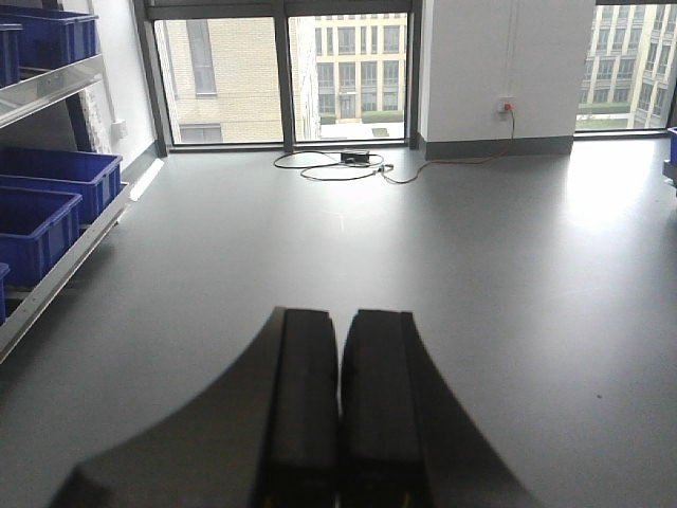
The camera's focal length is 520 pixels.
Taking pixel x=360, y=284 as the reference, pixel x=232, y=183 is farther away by 3 feet.
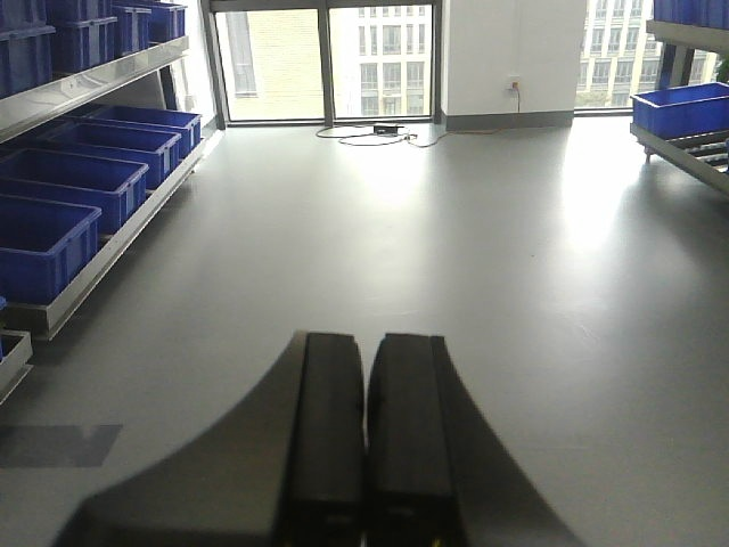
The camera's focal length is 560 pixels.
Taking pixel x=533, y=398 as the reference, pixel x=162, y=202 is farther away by 3 feet.
